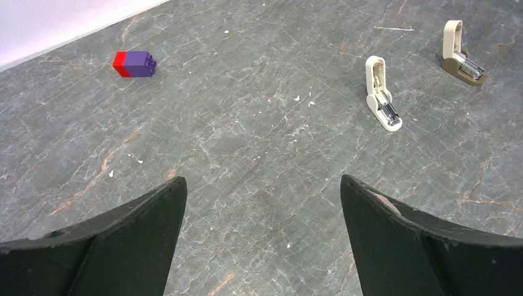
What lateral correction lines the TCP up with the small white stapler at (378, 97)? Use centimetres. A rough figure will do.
17cm right
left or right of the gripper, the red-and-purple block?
left
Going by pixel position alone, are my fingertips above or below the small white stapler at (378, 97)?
below
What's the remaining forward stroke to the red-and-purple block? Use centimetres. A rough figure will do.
32cm
